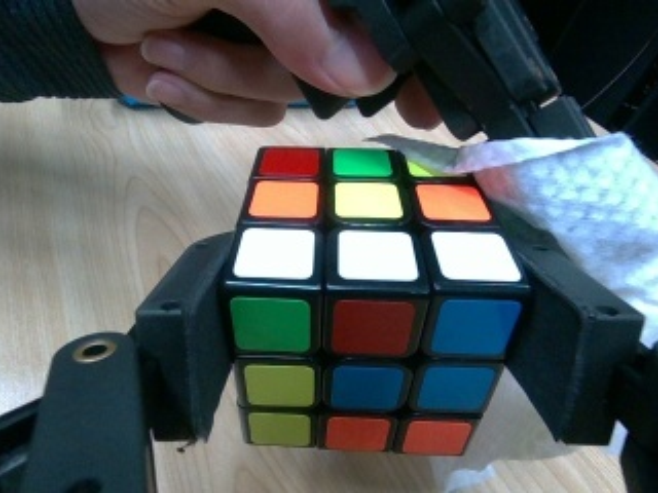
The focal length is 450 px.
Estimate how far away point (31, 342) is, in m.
0.180
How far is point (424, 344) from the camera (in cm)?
7.7
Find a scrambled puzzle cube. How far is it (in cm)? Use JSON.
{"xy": [377, 288], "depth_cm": 7.0}
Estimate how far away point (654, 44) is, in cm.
117.0
